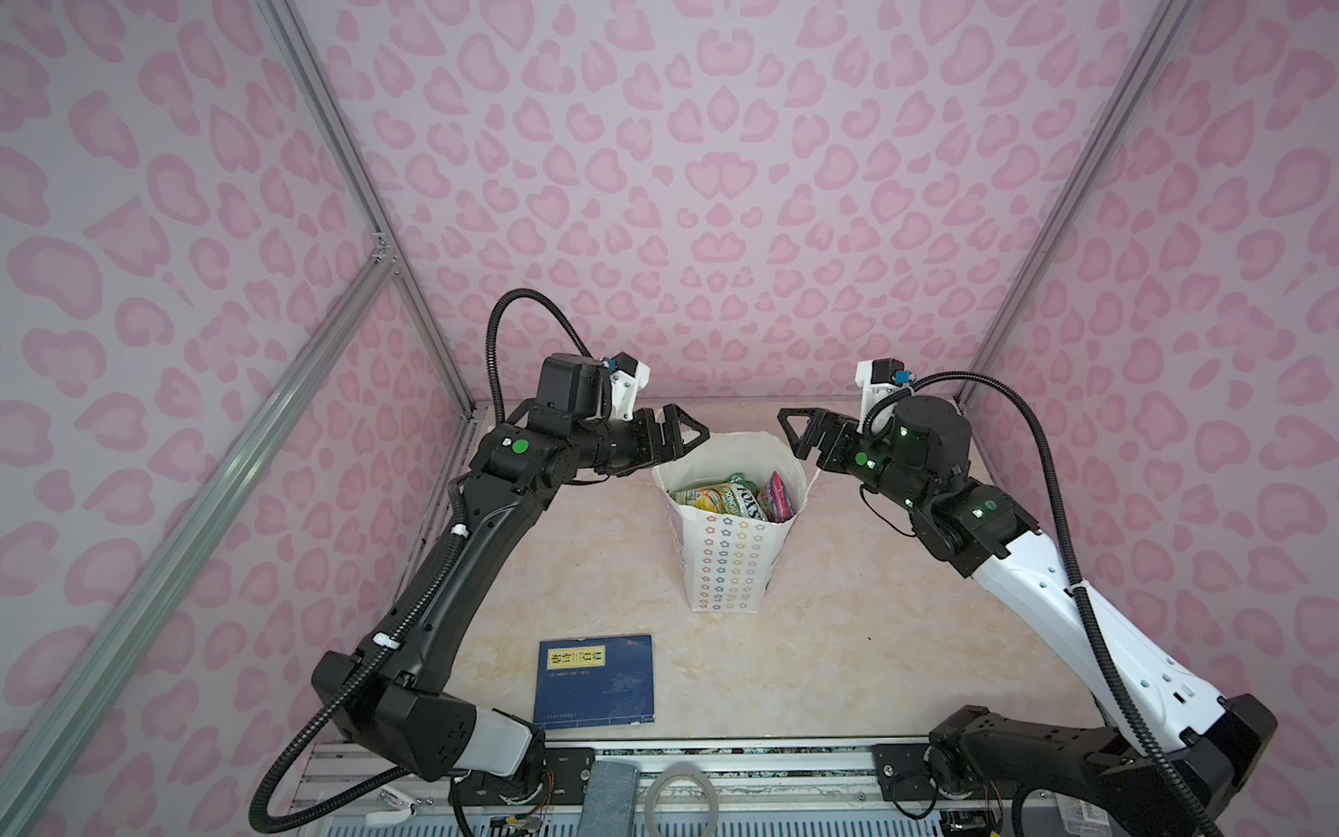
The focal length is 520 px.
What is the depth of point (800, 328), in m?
1.121
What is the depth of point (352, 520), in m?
0.871
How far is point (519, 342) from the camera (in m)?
1.126
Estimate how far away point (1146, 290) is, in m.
0.792
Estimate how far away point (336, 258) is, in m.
0.825
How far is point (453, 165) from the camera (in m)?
0.862
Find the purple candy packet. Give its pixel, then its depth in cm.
(775, 504), 79.5 cm
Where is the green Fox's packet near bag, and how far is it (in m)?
(727, 496), 0.843 m
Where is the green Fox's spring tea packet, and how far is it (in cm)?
(740, 495), 84.2 cm
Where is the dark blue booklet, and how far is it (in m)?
(610, 677), 0.827 m
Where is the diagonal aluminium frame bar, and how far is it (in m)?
(290, 386), 0.702 m
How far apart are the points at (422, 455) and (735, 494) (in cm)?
67.8
